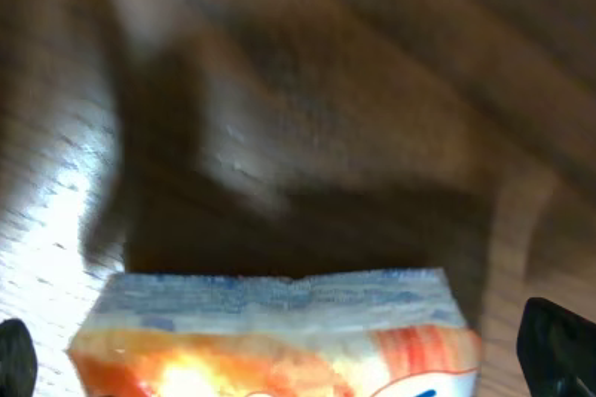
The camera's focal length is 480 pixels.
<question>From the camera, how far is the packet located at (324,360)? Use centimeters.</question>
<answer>~8.2 cm.</answer>
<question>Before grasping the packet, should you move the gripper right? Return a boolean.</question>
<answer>True</answer>
